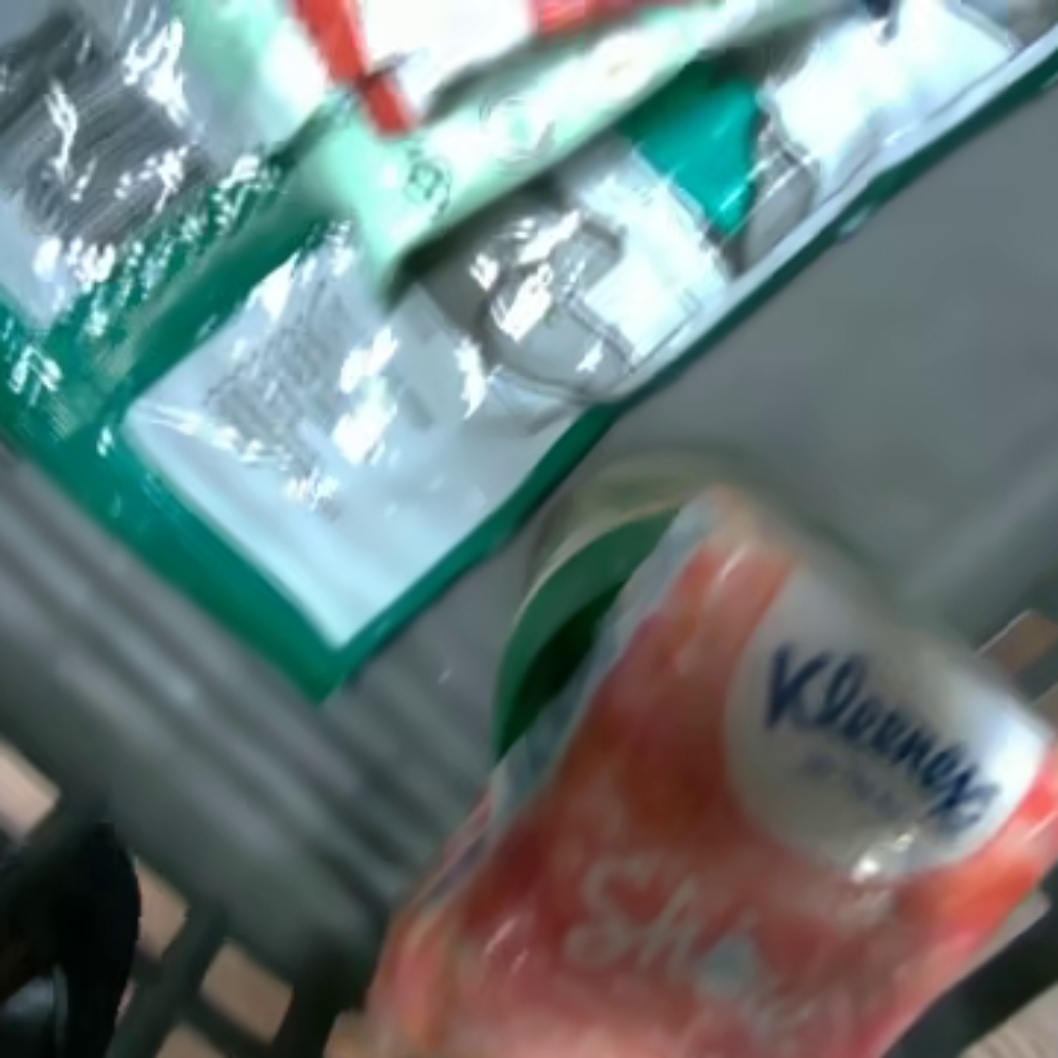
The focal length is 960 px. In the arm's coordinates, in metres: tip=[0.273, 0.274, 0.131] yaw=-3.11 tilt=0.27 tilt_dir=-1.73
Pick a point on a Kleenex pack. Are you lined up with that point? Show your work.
Kleenex pack: pixel (836, 768)
Spot straight below the gripper: (625, 853)
Error right in the image ≈ 0.021 m
Error up in the image ≈ 0.010 m
Image right, in the arm's axes = (cos(yaw), sin(yaw)) = (cos(-3.11), sin(-3.11)) = (-1.000, -0.032)
Image up, in the arm's axes = (-sin(yaw), cos(yaw)) = (0.032, -1.000)
Move = error right × image right + error up × image up = 0.021 × (-1.000, -0.032) + 0.010 × (0.032, -1.000) = (-0.021, -0.011) m
Target = tip + move = (0.273, 0.274) + (-0.021, -0.011) = (0.252, 0.263) m
Length of the move = √((-0.021)² + (-0.011)²) = 0.024 m
Lined up (within 0.02 m)? 0.024 ≥ 0.02, so no
